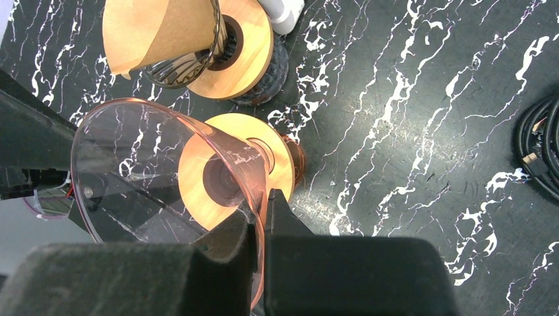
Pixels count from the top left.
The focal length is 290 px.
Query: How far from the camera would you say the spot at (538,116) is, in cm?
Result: 31 cm
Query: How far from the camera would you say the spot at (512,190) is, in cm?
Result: 33 cm
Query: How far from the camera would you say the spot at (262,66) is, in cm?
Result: 30 cm
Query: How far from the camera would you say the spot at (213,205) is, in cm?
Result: 18 cm
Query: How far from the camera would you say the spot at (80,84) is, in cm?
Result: 50 cm
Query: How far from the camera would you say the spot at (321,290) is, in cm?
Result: 3 cm
